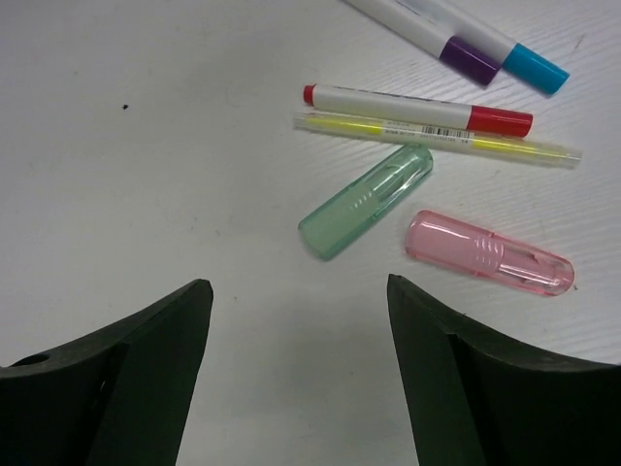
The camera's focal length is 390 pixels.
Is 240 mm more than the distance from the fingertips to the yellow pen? yes
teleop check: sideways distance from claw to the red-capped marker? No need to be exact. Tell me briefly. Estimate: 63 mm right.
